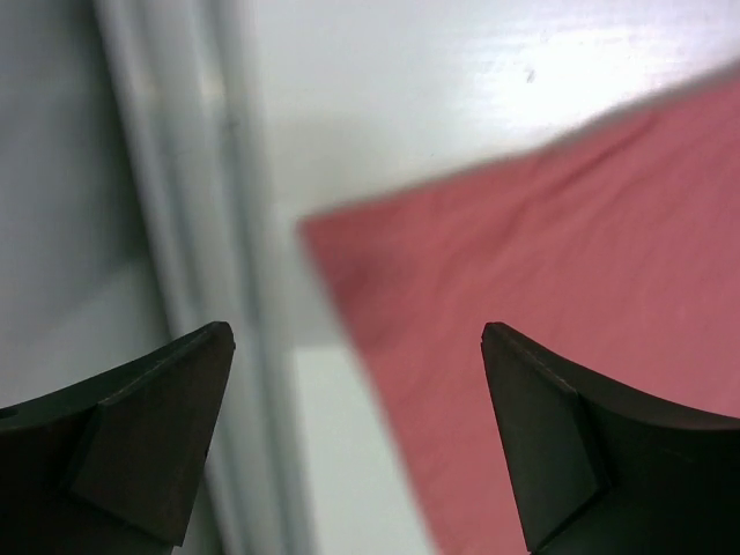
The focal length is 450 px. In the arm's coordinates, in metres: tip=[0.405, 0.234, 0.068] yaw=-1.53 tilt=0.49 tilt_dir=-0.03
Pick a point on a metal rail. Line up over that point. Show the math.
Metal rail: at (174, 209)
Where the gripper would land: (352, 267)
Gap right in the image ≈ -0.078 m
Gap up in the image ≈ 0.027 m
Image right, in the arm's axes = (cos(yaw), sin(yaw)) = (cos(-1.53), sin(-1.53)) = (0.041, -0.999)
Image up, in the arm's axes = (-sin(yaw), cos(yaw)) = (0.999, 0.041)
Move = gap right × image right + gap up × image up = -0.078 × (0.041, -0.999) + 0.027 × (0.999, 0.041) = (0.024, 0.079) m
New position = tip + move = (0.405, 0.234) + (0.024, 0.079) = (0.429, 0.313) m
Length of the move = √(0.024² + 0.079²) = 0.083 m
Already lined up (within 0.02 m)? 0.083 ≥ 0.02, so no
